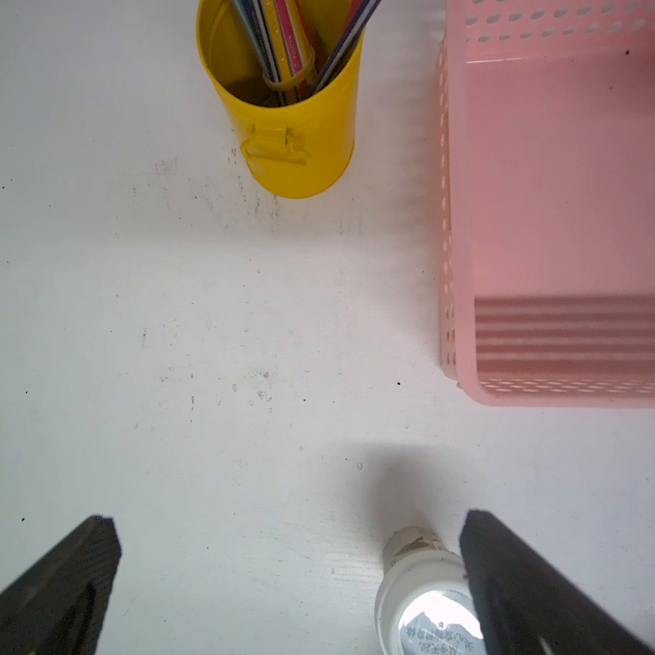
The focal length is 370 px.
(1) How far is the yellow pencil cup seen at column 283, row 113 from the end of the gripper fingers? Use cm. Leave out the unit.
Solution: 17.8
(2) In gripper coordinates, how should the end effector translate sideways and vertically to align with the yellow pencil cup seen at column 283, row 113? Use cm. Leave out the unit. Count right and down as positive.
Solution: -0.4, -9.3
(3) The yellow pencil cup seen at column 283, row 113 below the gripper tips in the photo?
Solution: no
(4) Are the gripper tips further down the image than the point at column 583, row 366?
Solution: yes
